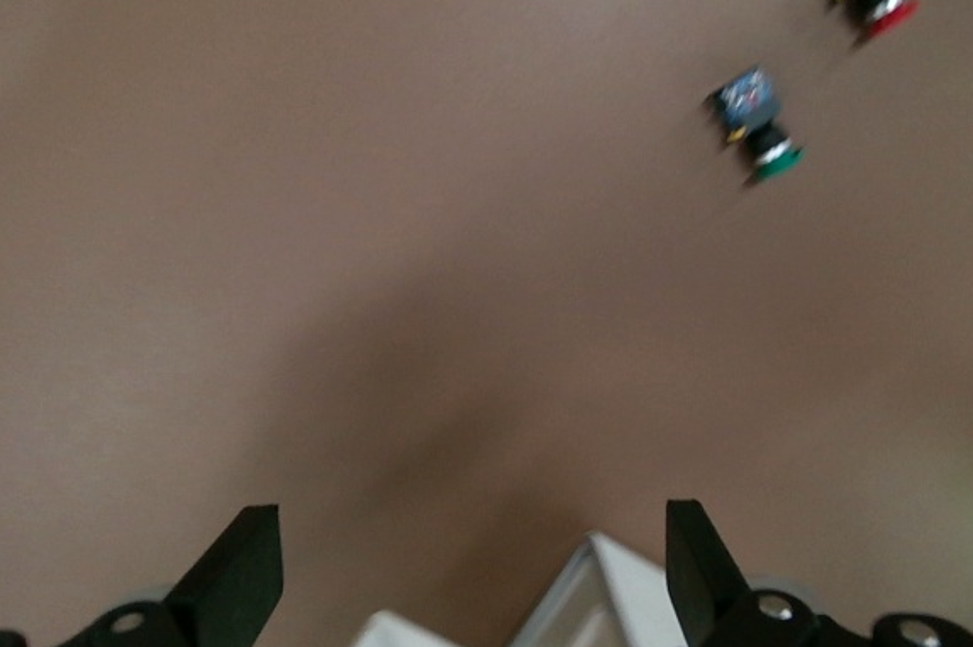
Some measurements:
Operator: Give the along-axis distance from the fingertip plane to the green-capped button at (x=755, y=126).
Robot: About 337 mm along the axis.
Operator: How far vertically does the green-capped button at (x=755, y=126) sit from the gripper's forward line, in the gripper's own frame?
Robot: Should be 132 mm up.
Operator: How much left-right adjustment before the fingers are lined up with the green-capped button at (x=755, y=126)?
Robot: Close to 190 mm right.
